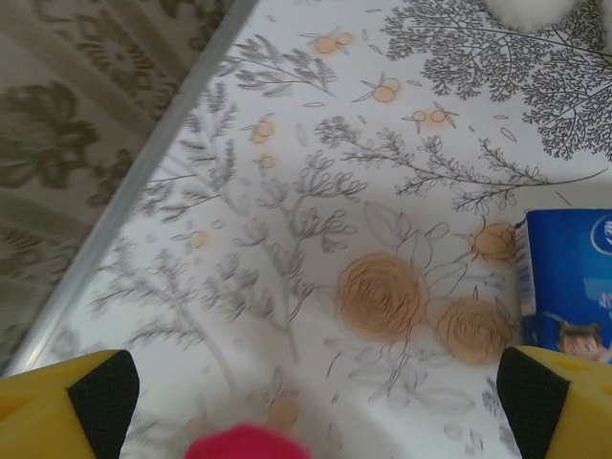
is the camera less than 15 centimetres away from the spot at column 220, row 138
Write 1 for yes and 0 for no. 0
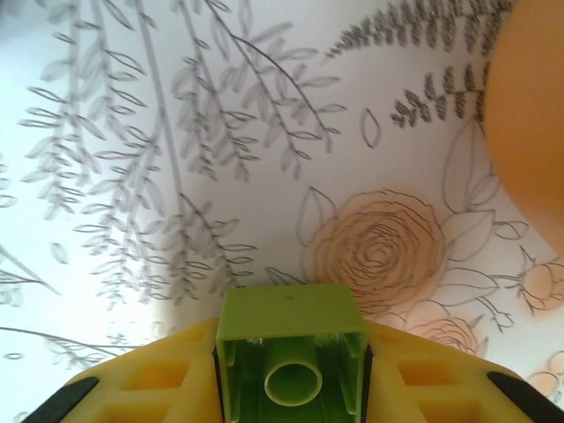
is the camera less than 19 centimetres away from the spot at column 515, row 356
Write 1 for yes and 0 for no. 1
